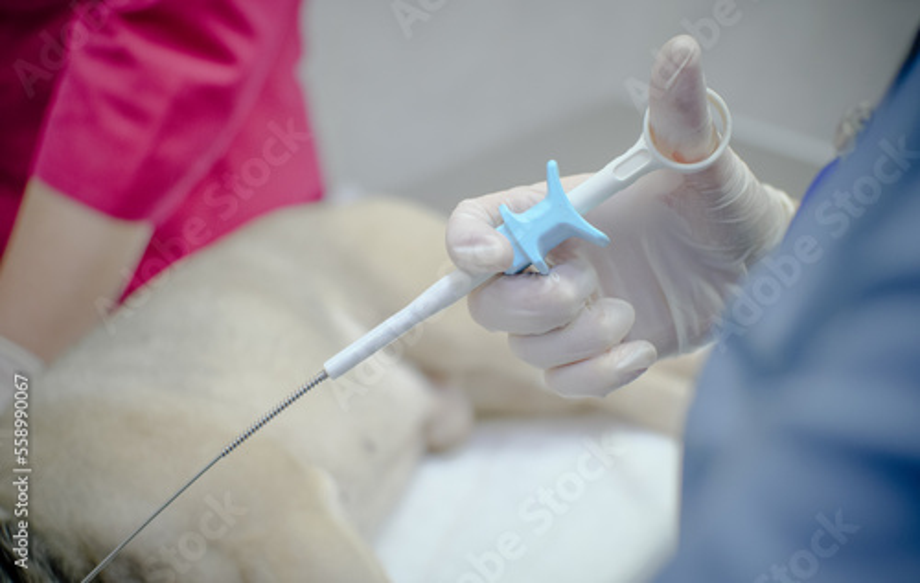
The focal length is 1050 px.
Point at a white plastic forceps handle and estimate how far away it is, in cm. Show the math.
Pixel: (578, 201)
Opposite edges: (324, 370), (725, 109)
Size in the image = sqrt((725 - 324)^2 + (370 - 109)^2) = 478 px
Actual size: about 19.2 cm
Depth = focal length * actual size / size in the image = 1050 * 19.2 / 478 = 42.2 cm
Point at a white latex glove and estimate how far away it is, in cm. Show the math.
Pixel: (639, 260)
Opposite edges: (517, 352), (735, 157)
Size in the image = sqrt((735 - 517)^2 + (352 - 157)^2) = 292 px
Actual size: about 12.7 cm
Depth = focal length * actual size / size in the image = 1050 * 12.7 / 292 = 45.7 cm
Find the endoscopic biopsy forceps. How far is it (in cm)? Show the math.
Pixel: (459, 284)
Opposite edges: (83, 582), (724, 102)
Size in the image = sqrt((724 - 83)^2 + (582 - 102)^2) = 801 px
Actual size: about 31.6 cm
Depth = focal length * actual size / size in the image = 1050 * 31.6 / 801 = 41.4 cm
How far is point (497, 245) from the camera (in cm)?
40.8
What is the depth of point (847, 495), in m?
0.382
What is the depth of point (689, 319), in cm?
49.0
